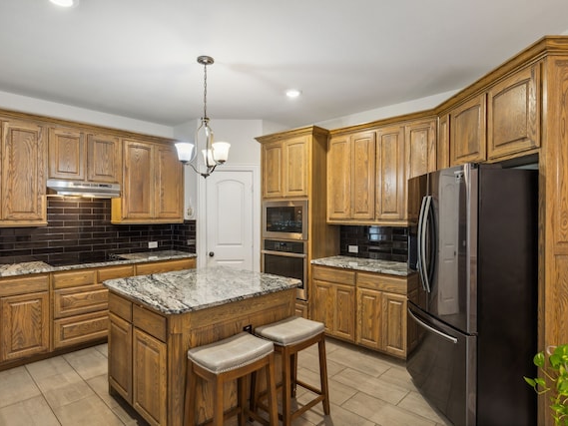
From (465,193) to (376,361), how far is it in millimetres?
1971

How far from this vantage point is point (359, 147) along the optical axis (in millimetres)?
3841

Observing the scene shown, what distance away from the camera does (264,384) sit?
2.42 m

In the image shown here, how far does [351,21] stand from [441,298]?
1.99 metres

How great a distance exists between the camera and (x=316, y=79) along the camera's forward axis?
3.17 metres

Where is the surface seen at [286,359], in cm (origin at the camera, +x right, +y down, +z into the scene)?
(2, 92, 212)

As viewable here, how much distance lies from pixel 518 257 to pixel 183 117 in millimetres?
3921

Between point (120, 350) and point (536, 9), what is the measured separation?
3528mm

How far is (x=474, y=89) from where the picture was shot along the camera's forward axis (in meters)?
2.59

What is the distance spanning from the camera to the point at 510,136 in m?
2.26

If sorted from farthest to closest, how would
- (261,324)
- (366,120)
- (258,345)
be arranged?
(366,120)
(261,324)
(258,345)

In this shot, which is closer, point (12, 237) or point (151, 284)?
point (151, 284)

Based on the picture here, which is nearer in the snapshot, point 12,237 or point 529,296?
point 529,296

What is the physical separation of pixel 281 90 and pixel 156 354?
2660 millimetres

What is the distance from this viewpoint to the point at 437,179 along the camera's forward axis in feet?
8.11

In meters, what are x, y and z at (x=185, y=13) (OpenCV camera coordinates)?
(-0.62, -1.26, 2.12)

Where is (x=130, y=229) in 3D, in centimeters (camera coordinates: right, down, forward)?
(-207, 23, 451)

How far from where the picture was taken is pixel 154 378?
2038mm

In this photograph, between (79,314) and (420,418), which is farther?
(79,314)

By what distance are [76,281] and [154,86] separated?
84.6 inches

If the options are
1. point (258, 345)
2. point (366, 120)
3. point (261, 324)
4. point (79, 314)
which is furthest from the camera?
point (366, 120)

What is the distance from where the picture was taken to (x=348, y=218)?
3.92m

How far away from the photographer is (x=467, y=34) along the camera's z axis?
237 centimetres
